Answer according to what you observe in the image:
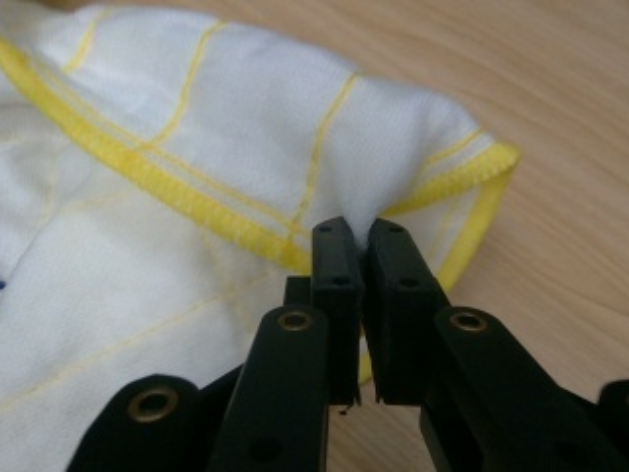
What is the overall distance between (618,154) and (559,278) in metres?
0.072

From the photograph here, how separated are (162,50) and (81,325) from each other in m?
0.116

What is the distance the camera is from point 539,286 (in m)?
0.153

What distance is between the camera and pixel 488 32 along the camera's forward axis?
0.215 meters

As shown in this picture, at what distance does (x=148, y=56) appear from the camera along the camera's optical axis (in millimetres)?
169

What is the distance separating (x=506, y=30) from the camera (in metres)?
0.217

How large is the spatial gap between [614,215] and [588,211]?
0.010 meters

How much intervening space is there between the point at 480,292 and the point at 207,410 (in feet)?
0.385

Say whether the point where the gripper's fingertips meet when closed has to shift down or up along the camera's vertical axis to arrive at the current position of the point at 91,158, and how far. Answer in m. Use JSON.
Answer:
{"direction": "up", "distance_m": 0.035}

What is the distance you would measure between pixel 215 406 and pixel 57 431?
0.055m

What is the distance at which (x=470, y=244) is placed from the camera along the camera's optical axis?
0.133m

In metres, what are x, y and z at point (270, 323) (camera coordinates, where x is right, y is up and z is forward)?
(-0.007, -0.014, 0.070)

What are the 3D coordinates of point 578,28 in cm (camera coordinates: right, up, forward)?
(13.8, 10.8, 22.2)

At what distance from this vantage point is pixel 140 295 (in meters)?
0.109

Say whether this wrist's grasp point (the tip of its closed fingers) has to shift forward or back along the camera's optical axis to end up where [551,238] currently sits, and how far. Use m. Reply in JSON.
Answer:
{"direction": "forward", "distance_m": 0.050}

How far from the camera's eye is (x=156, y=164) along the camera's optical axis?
0.467ft

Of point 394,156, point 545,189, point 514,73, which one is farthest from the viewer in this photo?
point 514,73

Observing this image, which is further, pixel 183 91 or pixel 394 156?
pixel 183 91

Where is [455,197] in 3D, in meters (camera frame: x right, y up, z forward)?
(0.044, 0.012, 0.135)

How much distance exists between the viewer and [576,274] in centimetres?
15.7

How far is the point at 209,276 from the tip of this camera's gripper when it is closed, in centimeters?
3.8

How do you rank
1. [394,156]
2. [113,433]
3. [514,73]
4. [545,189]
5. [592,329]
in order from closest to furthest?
[113,433] < [394,156] < [592,329] < [545,189] < [514,73]

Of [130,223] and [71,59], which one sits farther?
[71,59]

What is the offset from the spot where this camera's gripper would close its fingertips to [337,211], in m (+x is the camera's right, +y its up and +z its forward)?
(-0.002, 0.013, 0.009)

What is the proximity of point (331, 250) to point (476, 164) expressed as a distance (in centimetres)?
6.4

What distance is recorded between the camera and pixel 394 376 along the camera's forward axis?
0.078 m

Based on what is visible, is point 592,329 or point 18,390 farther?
point 592,329
